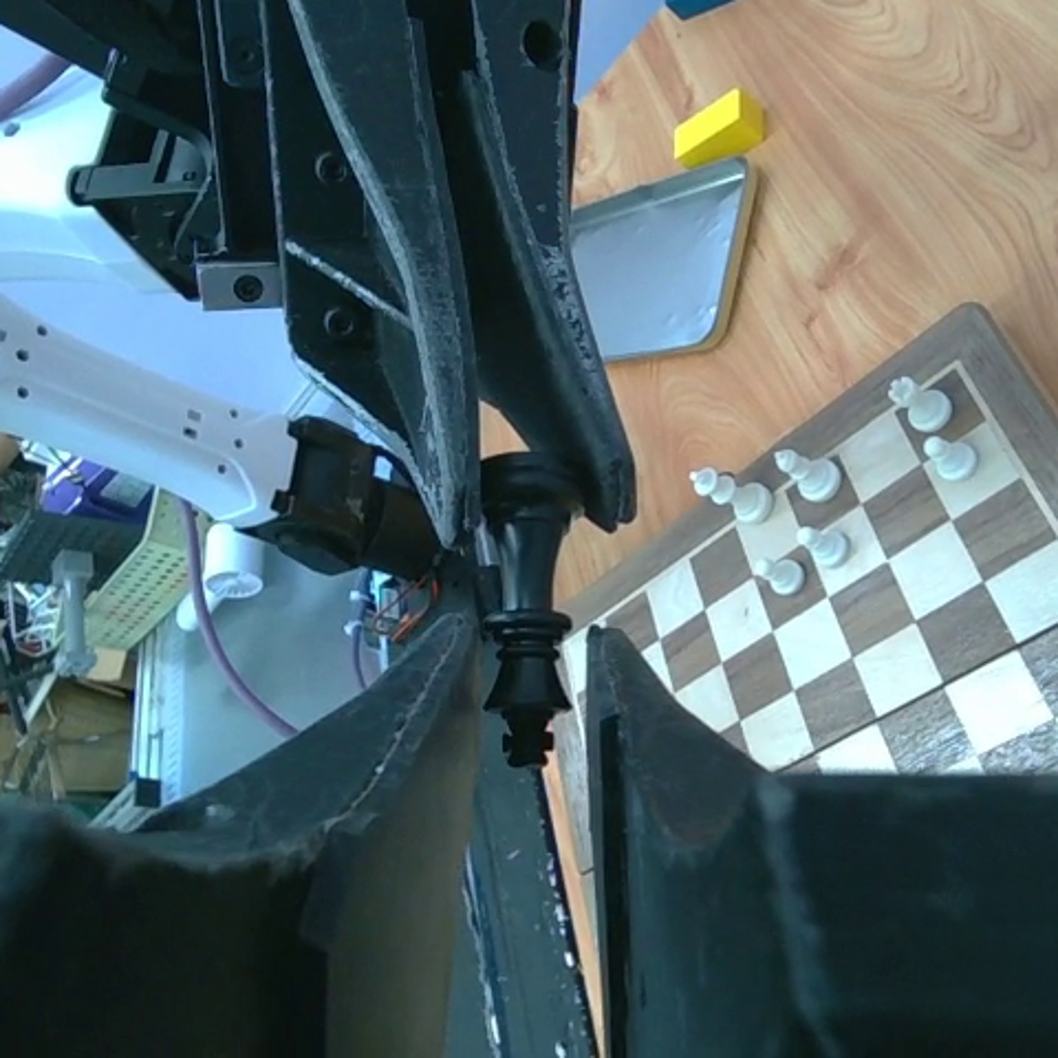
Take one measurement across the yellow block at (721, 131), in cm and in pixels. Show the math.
Real size ≈ 5.4 cm
Endpoints: (679, 160), (758, 107)
Size in the image = sqrt((758 - 679)^2 + (160 - 107)^2) = 95 px
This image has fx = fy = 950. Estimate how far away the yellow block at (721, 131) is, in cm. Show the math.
Depth = focal length * real size / size in the image = 950 * 5.4 / 95 = 54.0 cm
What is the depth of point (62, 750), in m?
2.823
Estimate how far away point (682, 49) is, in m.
0.654
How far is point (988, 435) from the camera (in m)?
0.374
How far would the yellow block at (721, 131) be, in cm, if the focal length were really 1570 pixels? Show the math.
Depth = focal length * real size / size in the image = 1570 * 5.4 / 95 = 89.2 cm
